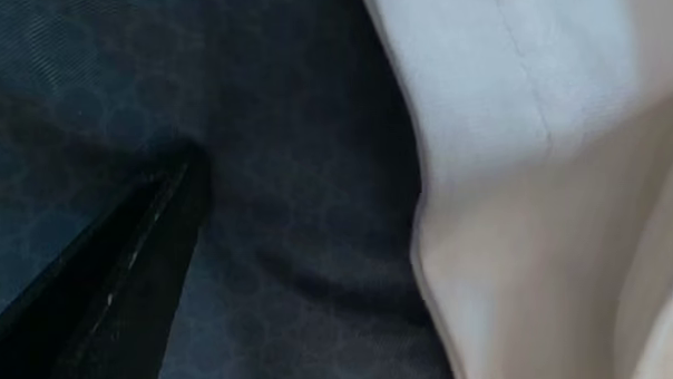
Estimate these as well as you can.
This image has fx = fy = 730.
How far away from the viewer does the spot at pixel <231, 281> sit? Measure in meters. Its depth is about 0.126 m.
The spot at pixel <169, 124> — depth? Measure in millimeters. Approximately 115 mm.
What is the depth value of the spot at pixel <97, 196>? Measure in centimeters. Its depth is about 11.4 cm.
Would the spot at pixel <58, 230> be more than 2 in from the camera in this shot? Yes.
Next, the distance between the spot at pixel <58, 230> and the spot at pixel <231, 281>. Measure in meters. My estimate is 0.028 m.
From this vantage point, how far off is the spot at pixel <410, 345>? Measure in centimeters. 13.8 cm from the camera.
